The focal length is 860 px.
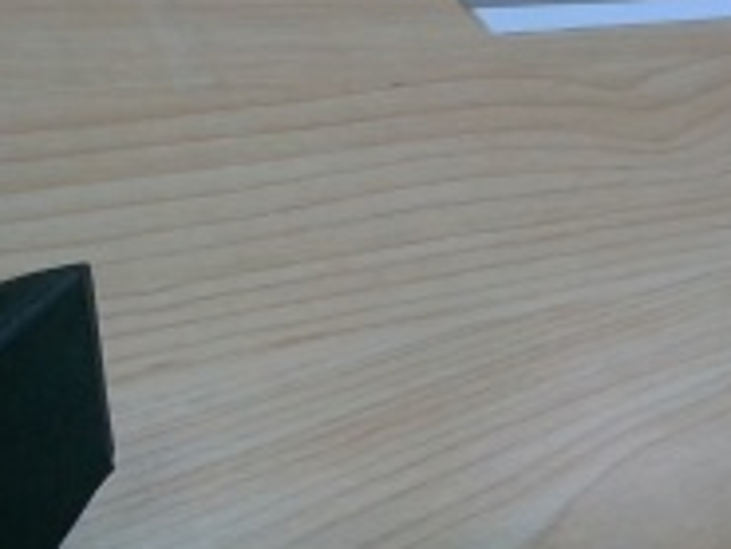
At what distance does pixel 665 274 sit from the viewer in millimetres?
188

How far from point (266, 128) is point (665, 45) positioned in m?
0.138

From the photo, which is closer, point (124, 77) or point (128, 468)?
point (128, 468)

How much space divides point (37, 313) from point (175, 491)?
6.6 centimetres

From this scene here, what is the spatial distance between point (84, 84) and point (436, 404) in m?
0.122

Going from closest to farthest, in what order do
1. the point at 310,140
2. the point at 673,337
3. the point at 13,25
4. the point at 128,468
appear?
the point at 128,468 < the point at 673,337 < the point at 310,140 < the point at 13,25

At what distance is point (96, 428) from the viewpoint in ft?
0.303

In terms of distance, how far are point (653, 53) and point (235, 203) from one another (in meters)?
0.151

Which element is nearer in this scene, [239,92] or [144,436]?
[144,436]

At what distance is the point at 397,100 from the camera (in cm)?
22.6

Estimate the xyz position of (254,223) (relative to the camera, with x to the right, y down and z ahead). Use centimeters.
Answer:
(-2.3, -1.1, 18.5)

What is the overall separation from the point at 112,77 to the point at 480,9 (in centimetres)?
11.6

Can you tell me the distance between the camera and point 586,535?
14.0 centimetres

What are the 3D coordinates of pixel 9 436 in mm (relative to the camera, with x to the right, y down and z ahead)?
(-31, 14, 77)

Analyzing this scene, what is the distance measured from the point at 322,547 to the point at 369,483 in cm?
1.4

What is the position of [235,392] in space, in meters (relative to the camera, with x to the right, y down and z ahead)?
(-0.023, 0.021, 0.153)

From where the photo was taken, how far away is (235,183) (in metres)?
0.194

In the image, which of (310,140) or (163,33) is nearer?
(310,140)

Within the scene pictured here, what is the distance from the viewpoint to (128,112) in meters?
0.208

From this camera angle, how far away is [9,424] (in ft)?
0.252

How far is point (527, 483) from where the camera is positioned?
0.146 metres

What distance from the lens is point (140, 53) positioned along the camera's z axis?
22.7 centimetres

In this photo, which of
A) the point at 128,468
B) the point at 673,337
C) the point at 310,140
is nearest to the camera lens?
the point at 128,468
